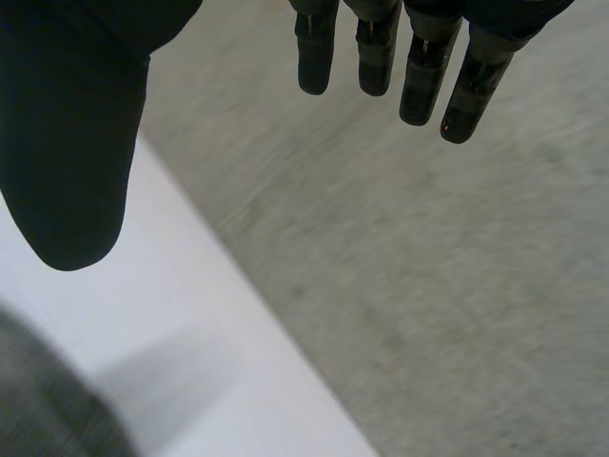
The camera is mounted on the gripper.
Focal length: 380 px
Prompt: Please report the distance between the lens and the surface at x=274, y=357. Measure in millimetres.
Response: 667

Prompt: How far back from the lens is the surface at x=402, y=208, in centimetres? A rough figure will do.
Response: 68

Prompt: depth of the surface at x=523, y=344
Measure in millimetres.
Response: 620

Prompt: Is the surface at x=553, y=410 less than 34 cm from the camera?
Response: Nope

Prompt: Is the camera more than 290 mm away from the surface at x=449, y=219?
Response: Yep

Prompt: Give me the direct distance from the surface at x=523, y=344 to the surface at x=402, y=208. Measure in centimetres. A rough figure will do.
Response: 30

